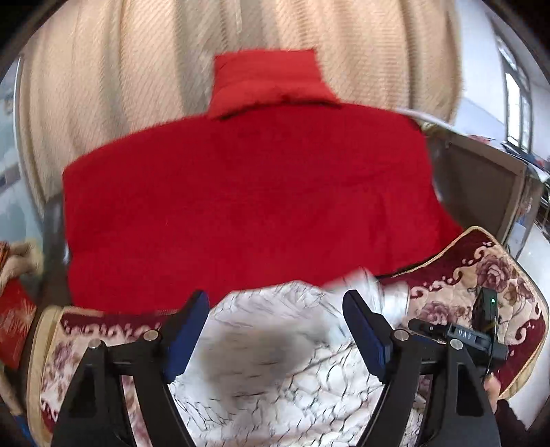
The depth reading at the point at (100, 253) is 49 centimetres.
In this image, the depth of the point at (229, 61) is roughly 53 centimetres.
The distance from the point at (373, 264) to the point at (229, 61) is 81 centimetres.
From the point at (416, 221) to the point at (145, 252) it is 81 centimetres.
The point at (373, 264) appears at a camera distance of 53 centimetres.
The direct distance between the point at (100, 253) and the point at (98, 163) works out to 29 centimetres.
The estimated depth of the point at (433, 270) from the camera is 49 centimetres.
